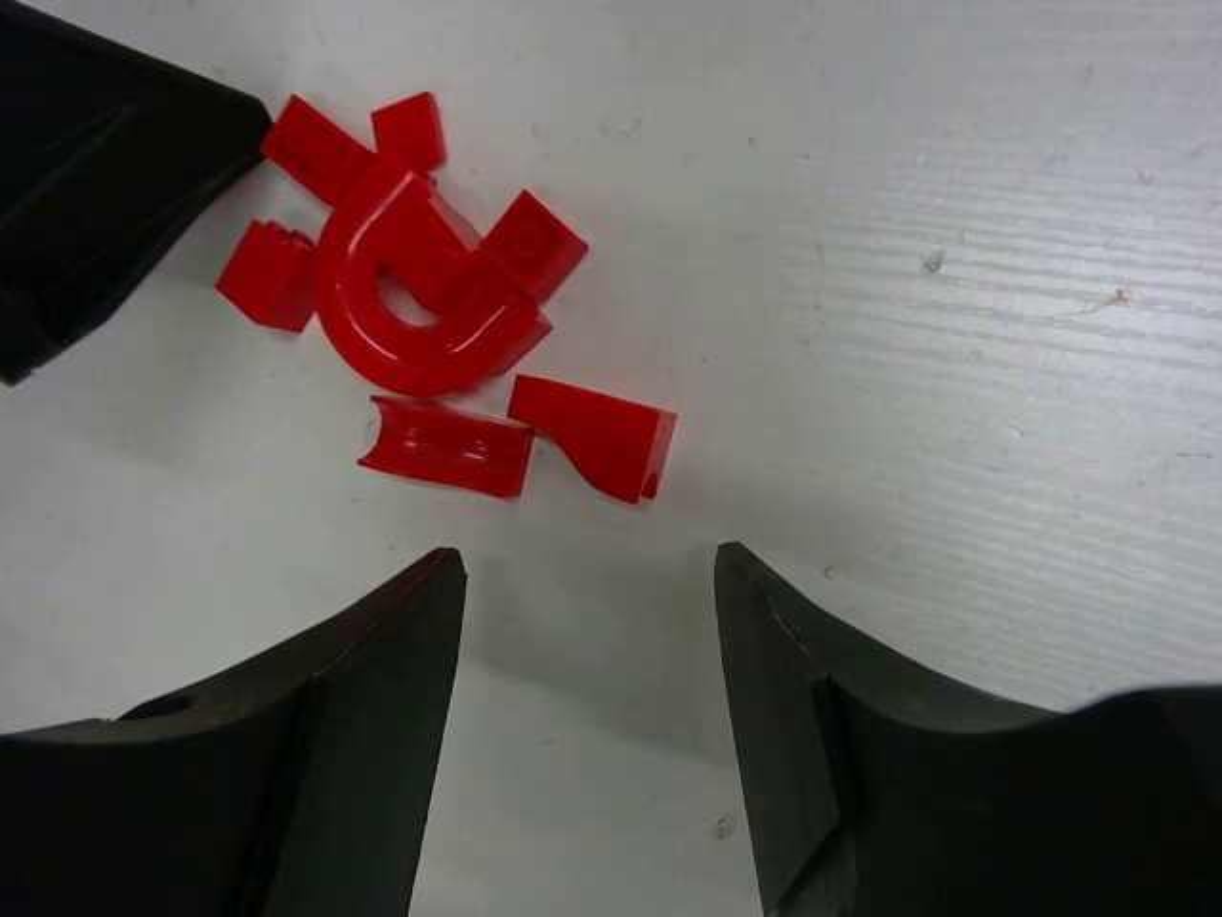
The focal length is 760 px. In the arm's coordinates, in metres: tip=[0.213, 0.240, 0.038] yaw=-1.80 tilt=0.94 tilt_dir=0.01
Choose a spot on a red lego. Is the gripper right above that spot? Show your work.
Red lego: pixel (613, 438)
Spot straight below the gripper: (617, 553)
Error right in the image ≈ 0.005 m
Error up in the image ≈ 0.025 m
Image right, in the arm's axes = (cos(yaw), sin(yaw)) = (cos(-1.80), sin(-1.80)) = (-0.227, -0.974)
Image up, in the arm's axes = (-sin(yaw), cos(yaw)) = (0.974, -0.227)
Move = error right × image right + error up × image up = 0.005 × (-0.227, -0.974) + 0.025 × (0.974, -0.227) = (0.023, -0.011) m
Target = tip + move = (0.213, 0.240) + (0.023, -0.011) = (0.236, 0.229) m
Distance to move = √(0.023² + (-0.011)²) = 0.025 m
Lined up (within 0.02 m)? 0.025 ≥ 0.02, so no
